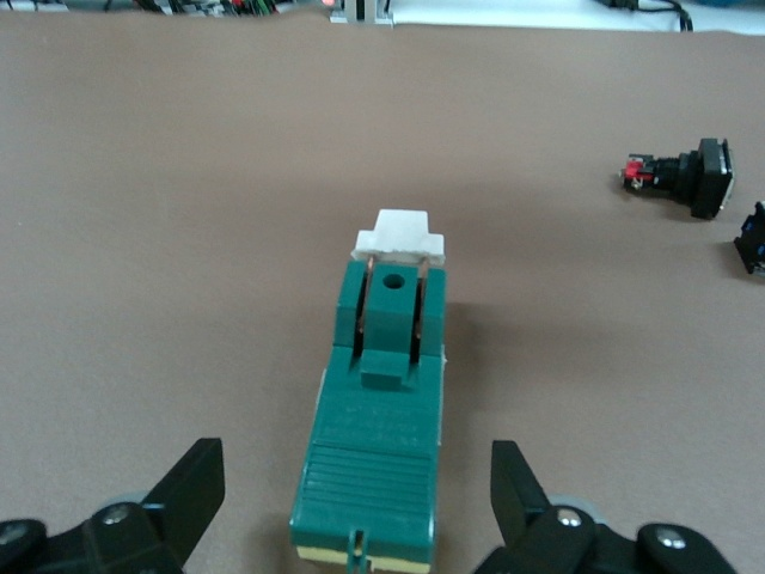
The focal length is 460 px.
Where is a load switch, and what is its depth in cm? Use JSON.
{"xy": [372, 459], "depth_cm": 14.9}
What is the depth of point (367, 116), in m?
0.395
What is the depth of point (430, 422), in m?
0.157
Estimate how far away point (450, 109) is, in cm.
40.8
